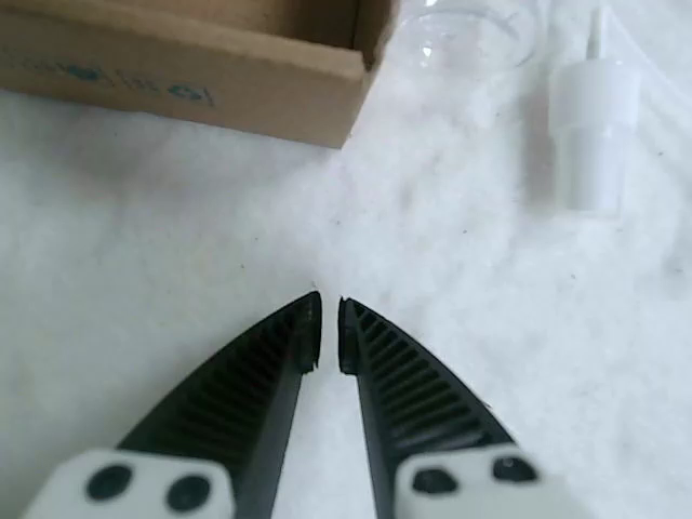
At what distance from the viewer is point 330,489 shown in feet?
0.464

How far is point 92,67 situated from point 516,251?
0.123m

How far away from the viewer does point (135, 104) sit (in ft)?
0.432

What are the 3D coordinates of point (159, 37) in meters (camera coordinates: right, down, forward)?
(-0.037, -0.041, 0.090)

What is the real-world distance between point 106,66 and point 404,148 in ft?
0.266

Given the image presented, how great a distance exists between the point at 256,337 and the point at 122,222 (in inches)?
2.24

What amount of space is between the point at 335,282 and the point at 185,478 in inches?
3.09

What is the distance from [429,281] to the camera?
148 millimetres

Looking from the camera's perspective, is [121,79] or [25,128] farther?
[25,128]

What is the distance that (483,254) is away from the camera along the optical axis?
0.150m

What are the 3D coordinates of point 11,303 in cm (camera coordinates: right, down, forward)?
(-9.6, 1.2, 13.5)

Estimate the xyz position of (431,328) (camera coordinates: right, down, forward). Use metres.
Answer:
(0.022, 0.021, 0.147)

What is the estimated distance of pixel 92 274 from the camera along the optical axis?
138mm

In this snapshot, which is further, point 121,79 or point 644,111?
point 644,111

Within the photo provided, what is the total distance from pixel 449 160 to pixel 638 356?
3.37 inches

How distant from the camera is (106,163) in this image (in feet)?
0.457

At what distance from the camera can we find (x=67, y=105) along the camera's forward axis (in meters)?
0.139

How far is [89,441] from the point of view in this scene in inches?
5.33

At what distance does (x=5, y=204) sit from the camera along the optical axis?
0.136 meters

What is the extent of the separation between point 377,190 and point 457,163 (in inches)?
1.04
